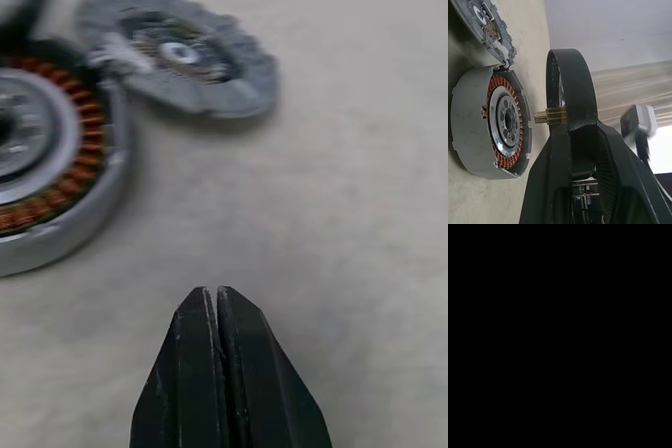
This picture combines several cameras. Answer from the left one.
farther from camera (the surface at (53, 133) vs the surface at (138, 24))	surface at (138, 24)
the surface at (53, 133) ↔ the lid near (180, 63) distance (centimeters)	6.6
depth to the surface at (251, 215) (centimeters)	17.4
